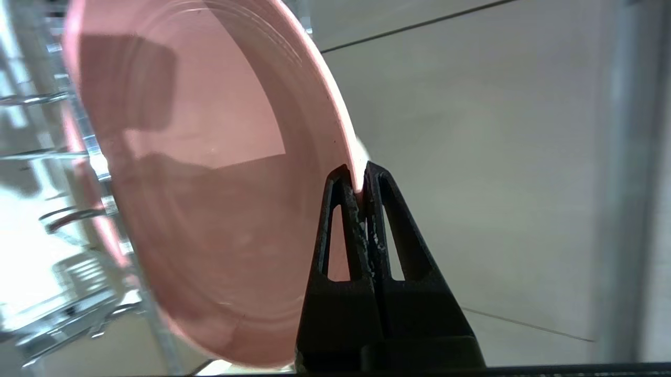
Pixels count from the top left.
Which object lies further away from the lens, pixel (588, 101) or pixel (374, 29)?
pixel (374, 29)

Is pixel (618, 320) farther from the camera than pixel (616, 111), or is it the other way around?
pixel (618, 320)

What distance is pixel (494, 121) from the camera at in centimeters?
30.3

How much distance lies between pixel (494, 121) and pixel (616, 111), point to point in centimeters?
8.5

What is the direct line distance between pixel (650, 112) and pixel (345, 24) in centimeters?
27.2

